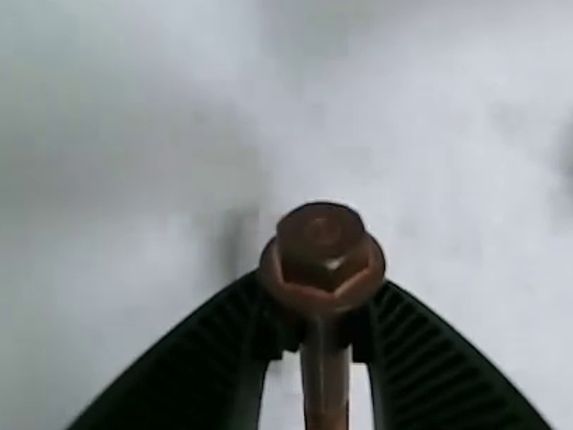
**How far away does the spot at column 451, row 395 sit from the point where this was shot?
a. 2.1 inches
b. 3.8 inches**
b

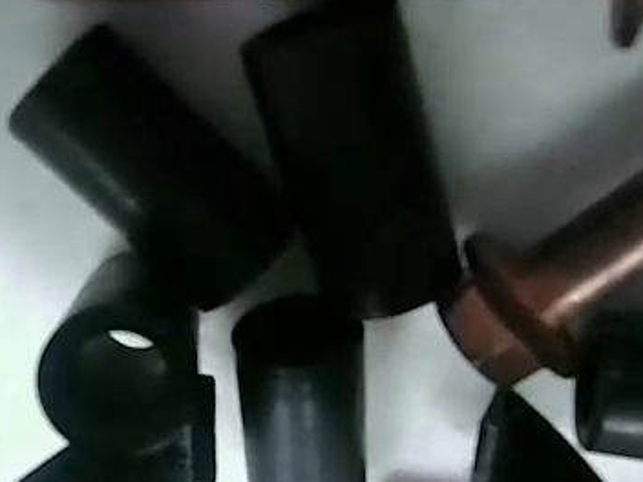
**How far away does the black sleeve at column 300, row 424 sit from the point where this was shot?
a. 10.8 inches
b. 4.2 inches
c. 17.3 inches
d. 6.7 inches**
b

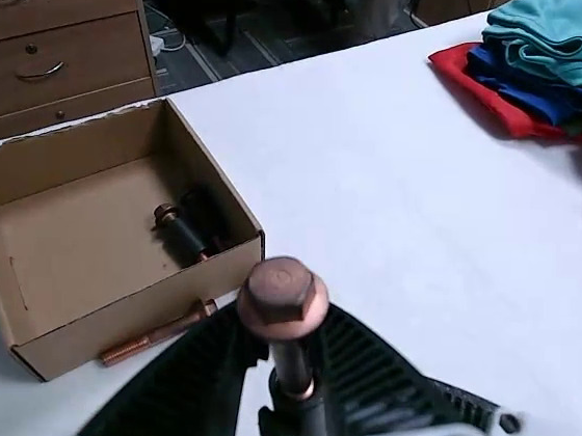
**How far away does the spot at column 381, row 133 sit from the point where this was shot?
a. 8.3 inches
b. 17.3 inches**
b

